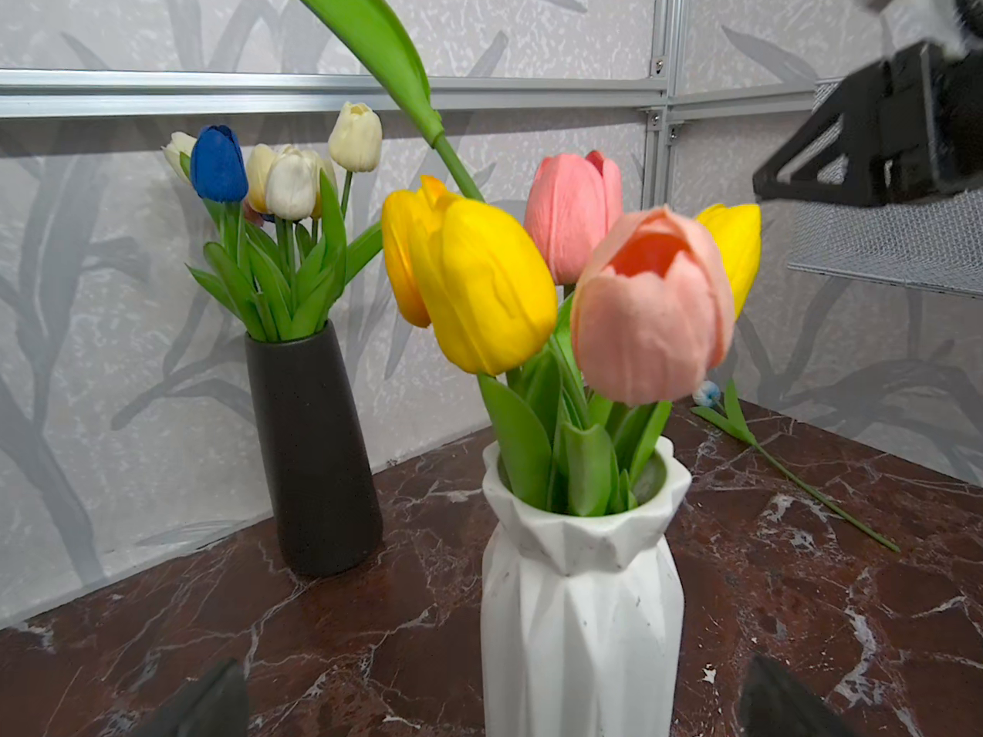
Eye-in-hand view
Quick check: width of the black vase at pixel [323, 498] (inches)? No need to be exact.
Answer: About 3 inches
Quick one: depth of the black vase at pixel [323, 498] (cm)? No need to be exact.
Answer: About 45 centimetres
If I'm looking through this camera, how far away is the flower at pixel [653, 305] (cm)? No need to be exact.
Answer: About 10 centimetres
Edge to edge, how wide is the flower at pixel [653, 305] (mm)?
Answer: About 33 millimetres
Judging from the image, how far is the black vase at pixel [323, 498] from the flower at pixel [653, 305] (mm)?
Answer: About 404 millimetres
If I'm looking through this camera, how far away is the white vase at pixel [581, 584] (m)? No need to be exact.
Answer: About 0.17 metres
